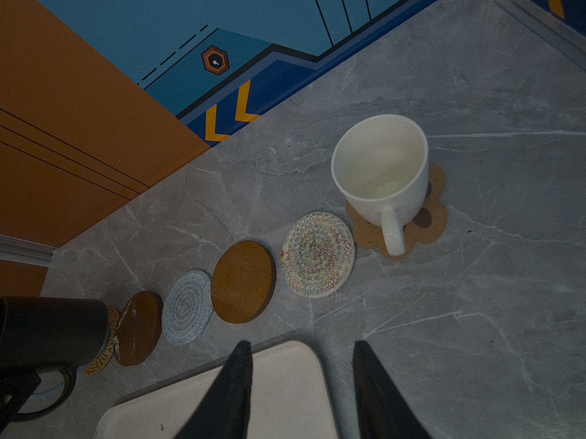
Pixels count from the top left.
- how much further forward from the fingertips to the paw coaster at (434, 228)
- Estimated 6.6 inches.
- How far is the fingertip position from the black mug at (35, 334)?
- roughly 13.9 inches
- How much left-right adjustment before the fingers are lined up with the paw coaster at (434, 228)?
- Maybe 5.6 inches to the right.
